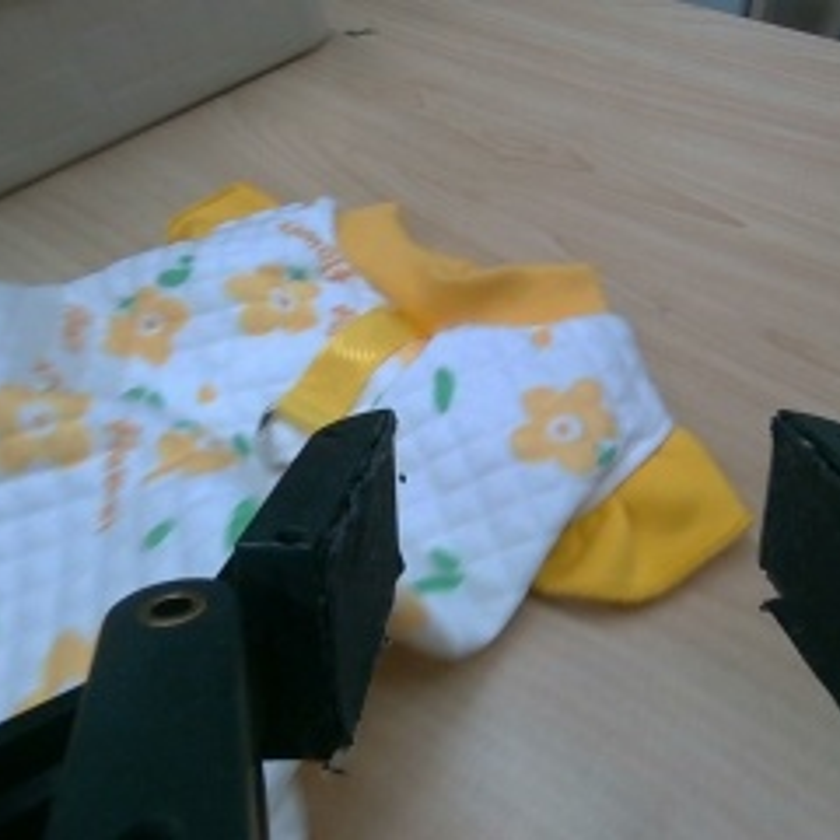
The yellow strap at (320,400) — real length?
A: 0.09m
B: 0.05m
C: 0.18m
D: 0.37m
B: 0.05m

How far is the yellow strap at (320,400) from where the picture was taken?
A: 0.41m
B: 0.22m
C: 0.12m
B: 0.22m

